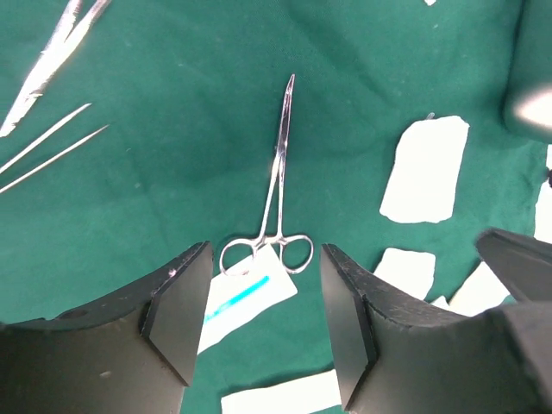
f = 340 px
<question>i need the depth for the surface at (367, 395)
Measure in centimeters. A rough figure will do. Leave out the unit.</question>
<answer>8</answer>
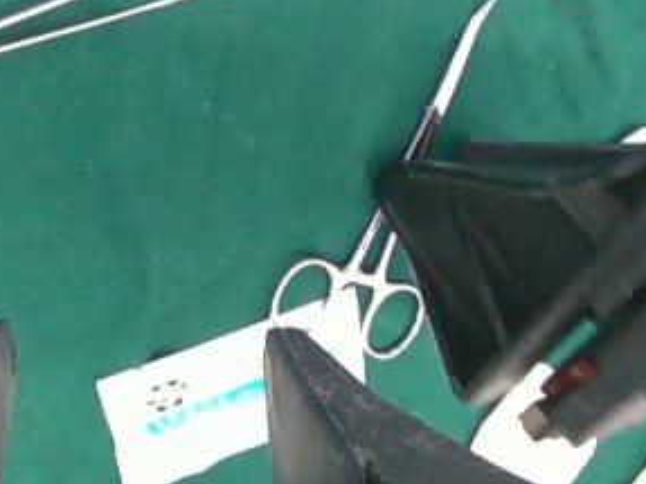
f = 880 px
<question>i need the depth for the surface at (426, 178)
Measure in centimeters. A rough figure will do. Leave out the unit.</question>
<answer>26</answer>
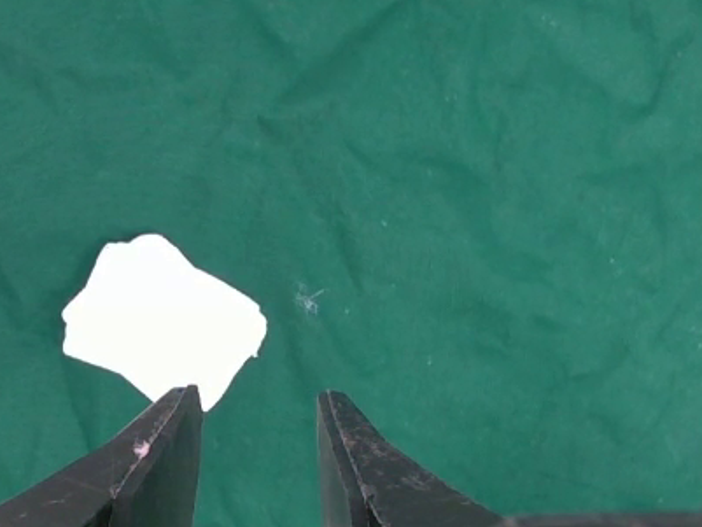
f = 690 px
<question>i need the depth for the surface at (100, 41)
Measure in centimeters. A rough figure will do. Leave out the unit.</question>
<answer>25</answer>
